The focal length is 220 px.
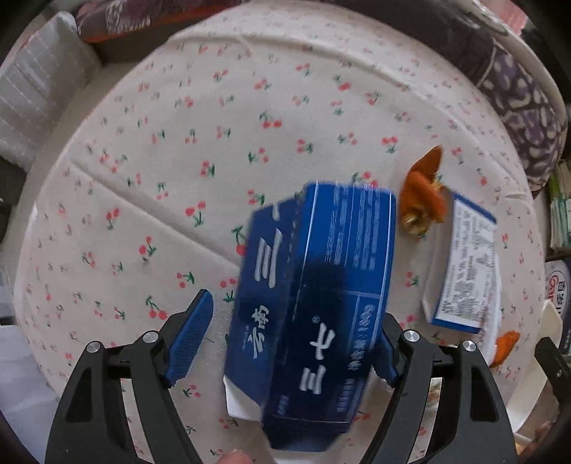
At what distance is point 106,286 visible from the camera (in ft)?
0.398

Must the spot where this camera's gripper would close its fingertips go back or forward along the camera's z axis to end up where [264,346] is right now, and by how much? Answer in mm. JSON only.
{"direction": "back", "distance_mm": 44}

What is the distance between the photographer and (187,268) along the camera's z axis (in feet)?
0.412

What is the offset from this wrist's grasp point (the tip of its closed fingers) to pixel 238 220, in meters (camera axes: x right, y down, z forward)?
(-0.025, -0.044, 0.001)

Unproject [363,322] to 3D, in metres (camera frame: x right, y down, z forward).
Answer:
(0.031, 0.032, 0.074)

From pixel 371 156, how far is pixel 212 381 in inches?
7.22

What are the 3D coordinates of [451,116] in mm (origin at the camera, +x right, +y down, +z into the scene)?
(167, -118, 142)

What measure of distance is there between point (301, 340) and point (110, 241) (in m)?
0.148

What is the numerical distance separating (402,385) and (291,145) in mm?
144

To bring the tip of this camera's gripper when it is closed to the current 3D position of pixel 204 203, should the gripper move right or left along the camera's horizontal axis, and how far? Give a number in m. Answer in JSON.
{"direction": "left", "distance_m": 0.048}

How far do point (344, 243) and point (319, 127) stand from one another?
10.0 cm

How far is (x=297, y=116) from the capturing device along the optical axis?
0.143 m

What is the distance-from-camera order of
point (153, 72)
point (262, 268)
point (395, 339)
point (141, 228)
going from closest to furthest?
1. point (395, 339)
2. point (262, 268)
3. point (141, 228)
4. point (153, 72)

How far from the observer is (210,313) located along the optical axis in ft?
0.351

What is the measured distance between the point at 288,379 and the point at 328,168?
0.122 m

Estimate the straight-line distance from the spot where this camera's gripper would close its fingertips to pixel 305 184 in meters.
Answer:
0.069

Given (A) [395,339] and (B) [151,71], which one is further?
(B) [151,71]

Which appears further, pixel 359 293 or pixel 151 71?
pixel 151 71

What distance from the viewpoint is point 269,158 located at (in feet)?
0.452

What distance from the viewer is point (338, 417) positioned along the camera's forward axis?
0.216ft

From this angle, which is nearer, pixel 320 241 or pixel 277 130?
pixel 320 241

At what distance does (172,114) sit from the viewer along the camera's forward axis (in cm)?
14.6

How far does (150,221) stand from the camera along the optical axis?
0.427ft

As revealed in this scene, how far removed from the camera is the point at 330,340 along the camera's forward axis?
0.243 feet

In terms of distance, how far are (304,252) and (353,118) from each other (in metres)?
0.121

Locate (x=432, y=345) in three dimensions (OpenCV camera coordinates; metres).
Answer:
(0.062, 0.045, 0.066)

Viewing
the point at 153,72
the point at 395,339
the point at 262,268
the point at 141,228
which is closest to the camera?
the point at 395,339
